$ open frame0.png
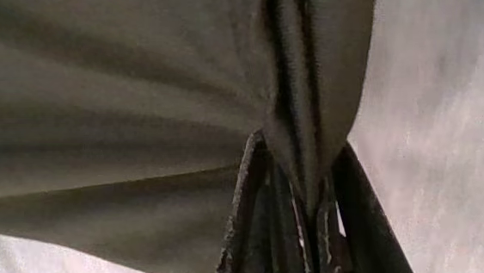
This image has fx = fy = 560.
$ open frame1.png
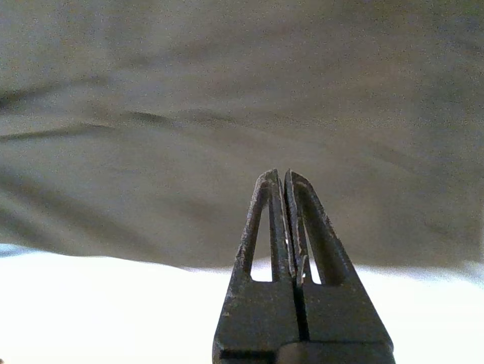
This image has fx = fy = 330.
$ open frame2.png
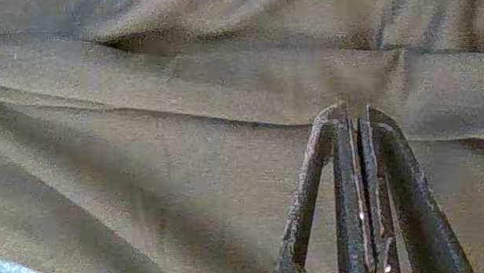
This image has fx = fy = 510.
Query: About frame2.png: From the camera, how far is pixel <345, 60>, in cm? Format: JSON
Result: {"answer_cm": 15.5}
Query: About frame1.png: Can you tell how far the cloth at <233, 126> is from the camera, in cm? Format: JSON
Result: {"answer_cm": 18.0}
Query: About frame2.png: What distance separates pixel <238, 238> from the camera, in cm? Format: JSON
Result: {"answer_cm": 18.3}
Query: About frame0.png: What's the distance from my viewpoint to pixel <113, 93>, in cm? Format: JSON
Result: {"answer_cm": 14.5}
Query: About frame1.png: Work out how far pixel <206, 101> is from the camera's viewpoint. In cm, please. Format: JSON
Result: {"answer_cm": 18.0}
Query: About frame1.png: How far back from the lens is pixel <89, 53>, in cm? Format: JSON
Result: {"answer_cm": 19.7}
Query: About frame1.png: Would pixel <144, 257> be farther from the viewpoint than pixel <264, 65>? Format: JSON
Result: {"answer": true}
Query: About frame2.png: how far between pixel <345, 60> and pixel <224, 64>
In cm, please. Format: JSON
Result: {"answer_cm": 4.1}
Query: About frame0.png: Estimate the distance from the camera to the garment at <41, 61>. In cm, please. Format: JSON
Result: {"answer_cm": 14.3}
